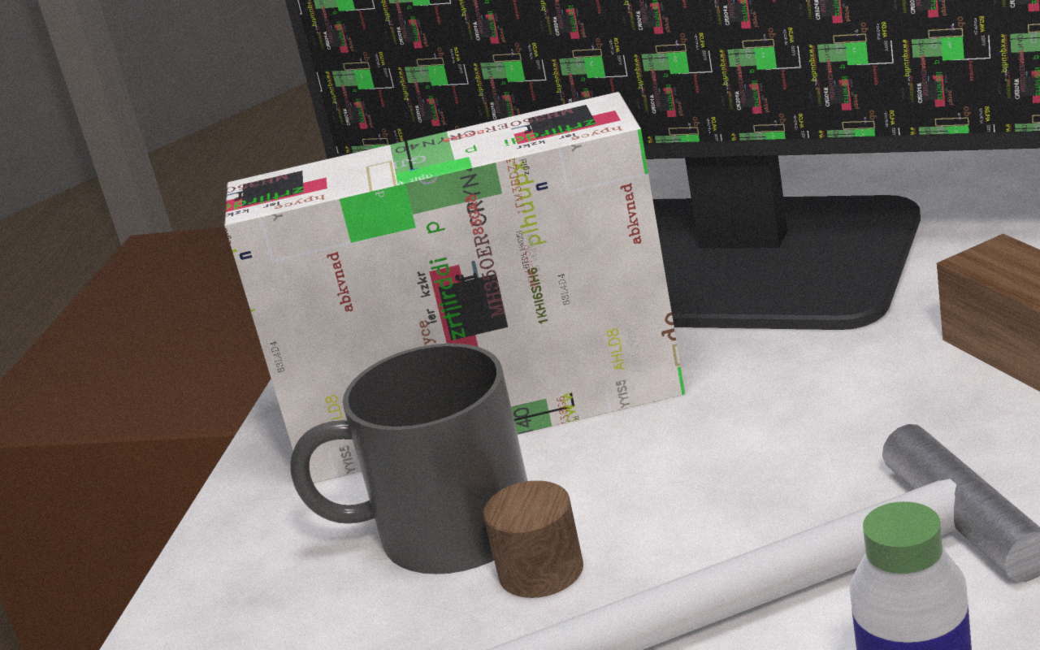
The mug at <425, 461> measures 0.120 m across.
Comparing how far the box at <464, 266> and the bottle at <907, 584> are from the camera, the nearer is the bottle.
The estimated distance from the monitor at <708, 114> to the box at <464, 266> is 0.225 m.
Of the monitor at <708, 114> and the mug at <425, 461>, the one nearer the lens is the mug.
